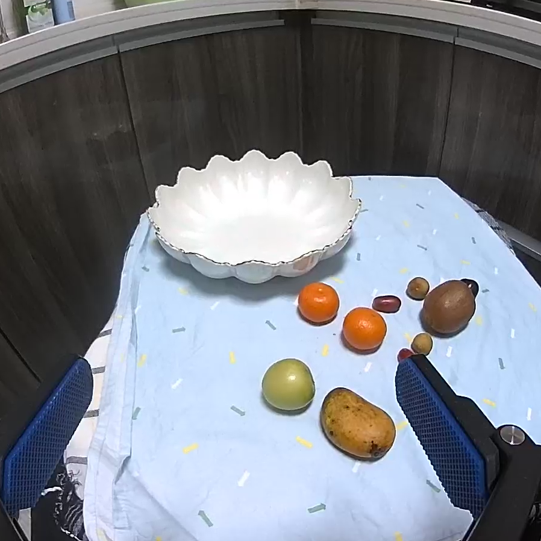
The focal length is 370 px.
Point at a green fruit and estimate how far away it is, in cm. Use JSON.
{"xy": [288, 383], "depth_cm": 30.3}
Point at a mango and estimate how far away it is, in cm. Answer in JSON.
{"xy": [357, 422], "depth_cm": 27.1}
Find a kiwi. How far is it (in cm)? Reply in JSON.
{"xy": [449, 308], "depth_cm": 34.7}
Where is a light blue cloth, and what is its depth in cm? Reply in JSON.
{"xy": [309, 505], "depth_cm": 24.3}
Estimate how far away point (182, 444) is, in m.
0.297
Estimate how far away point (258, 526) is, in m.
0.233
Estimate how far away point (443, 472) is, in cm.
7.0
